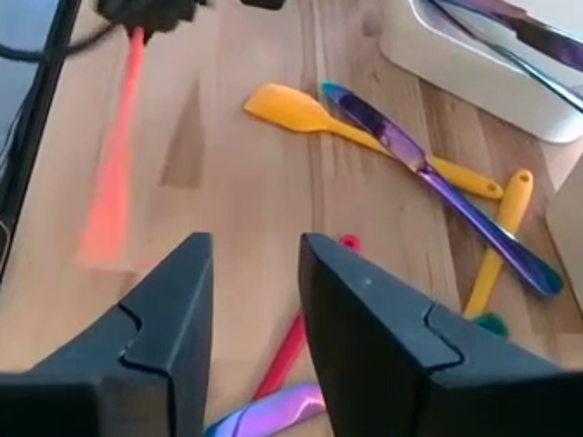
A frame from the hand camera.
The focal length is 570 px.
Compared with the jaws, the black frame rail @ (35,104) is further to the left in the image.
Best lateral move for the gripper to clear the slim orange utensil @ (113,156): right.
